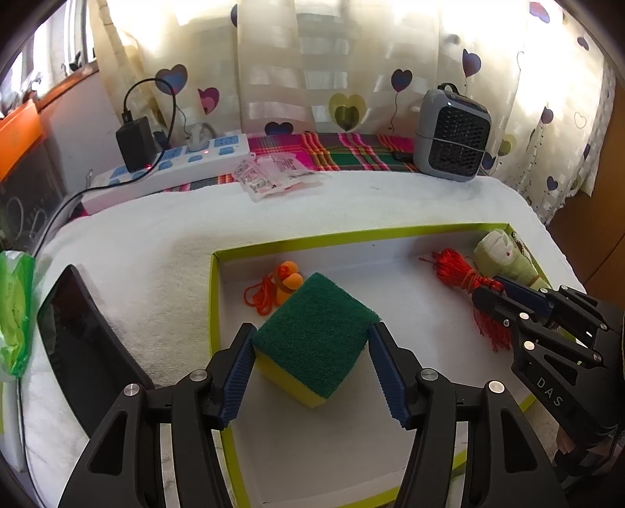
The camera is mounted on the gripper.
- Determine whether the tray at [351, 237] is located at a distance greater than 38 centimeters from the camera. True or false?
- False.
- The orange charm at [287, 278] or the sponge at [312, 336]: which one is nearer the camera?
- The sponge.
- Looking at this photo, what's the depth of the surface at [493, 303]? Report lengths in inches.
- About 5.0 inches.
